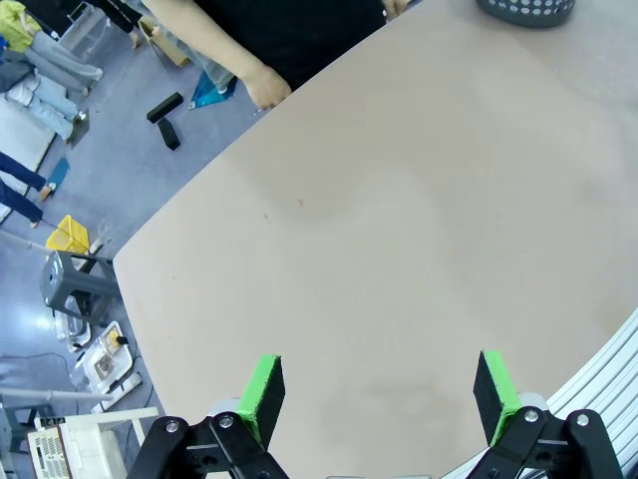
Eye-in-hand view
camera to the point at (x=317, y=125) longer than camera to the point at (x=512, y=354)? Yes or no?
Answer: Yes
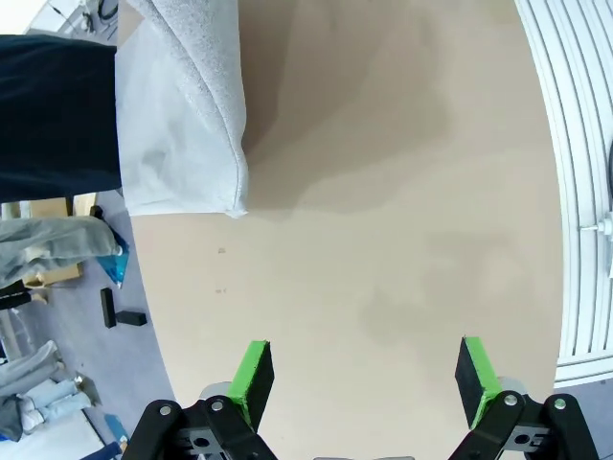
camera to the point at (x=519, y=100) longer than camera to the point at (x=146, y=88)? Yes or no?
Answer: No
